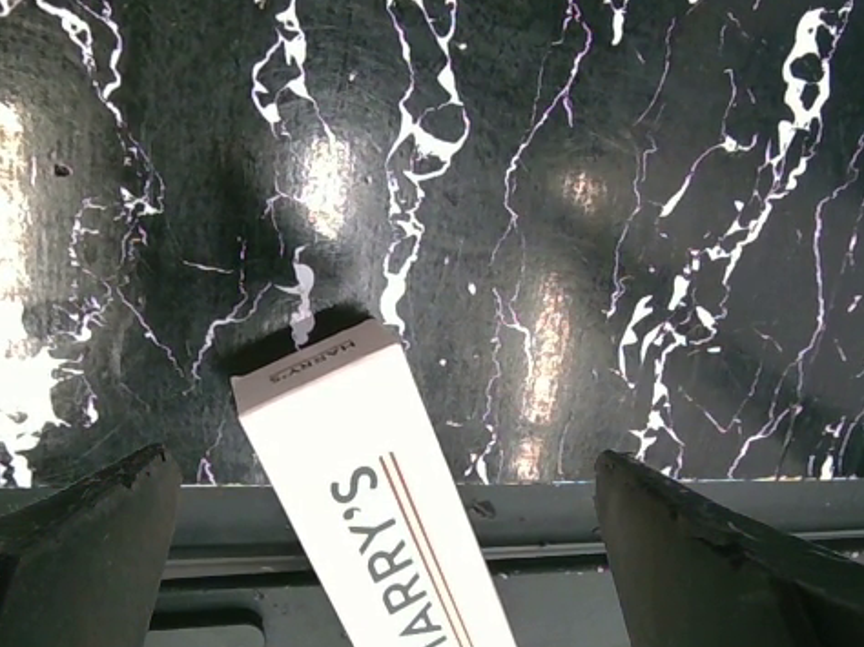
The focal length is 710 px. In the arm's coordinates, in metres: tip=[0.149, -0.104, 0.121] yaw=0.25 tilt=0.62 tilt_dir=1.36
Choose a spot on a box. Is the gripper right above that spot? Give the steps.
Box: pixel (334, 418)
Going straight down, the gripper lands at: (296, 332)
Offset right in the picture ≈ 0.005 m
Offset up in the picture ≈ -0.020 m
Picture right, in the arm's axes = (cos(yaw), sin(yaw)) = (cos(0.25), sin(0.25)) = (0.969, 0.247)
Picture up, in the arm's axes = (-sin(yaw), cos(yaw)) = (-0.247, 0.969)
Move = offset right · picture right + offset up · picture up = 0.005 · (0.969, 0.247) + (-0.020) · (-0.247, 0.969) = (0.010, -0.018) m
Goal = tip + move = (0.149, -0.104) + (0.010, -0.018) = (0.159, -0.122) m
Distance to move = √(0.010² + (-0.018)²) = 0.021 m
Lined up (within 0.02 m)? 0.021 ≥ 0.02, so no
